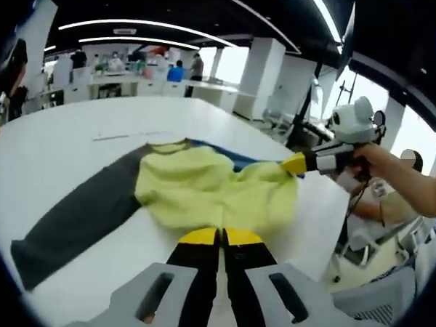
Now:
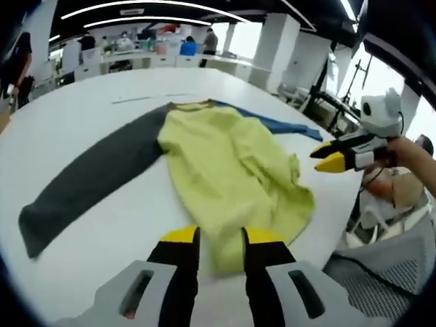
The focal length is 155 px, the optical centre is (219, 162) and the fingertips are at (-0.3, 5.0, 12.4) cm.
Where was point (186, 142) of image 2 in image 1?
[163, 190]
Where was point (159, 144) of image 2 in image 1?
[135, 196]
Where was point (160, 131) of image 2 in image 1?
[137, 179]
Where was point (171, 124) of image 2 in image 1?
[146, 171]
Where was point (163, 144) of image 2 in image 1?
[139, 196]
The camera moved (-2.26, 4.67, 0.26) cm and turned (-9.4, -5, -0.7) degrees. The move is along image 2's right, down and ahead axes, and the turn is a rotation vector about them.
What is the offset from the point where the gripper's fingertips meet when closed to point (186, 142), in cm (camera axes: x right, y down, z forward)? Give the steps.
Match in image 1: (163, 190)
Lens distortion: too large to triangulate
Depth by eye ≈ 26.2 cm
Right of the camera ≈ -5.8 cm
Down from the camera ≈ -3.4 cm
From the fingertips = (right, down, depth) − fingertips = (-5.8, -3.4, 26.2) − (-0.3, 5.0, 12.4) = (-5.5, -8.4, 13.8) cm
Between the fingers? no
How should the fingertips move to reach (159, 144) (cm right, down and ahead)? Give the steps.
Match in image 1: (135, 196)
Lens distortion: too large to triangulate
Depth by eye ≈ 25.0 cm
Right of the camera ≈ -10.4 cm
Down from the camera ≈ -3.1 cm
From the fingertips = (right, down, depth) − fingertips = (-10.4, -3.1, 25.0) − (-0.3, 5.0, 12.4) = (-10.1, -8.1, 12.6) cm
Between the fingers? no
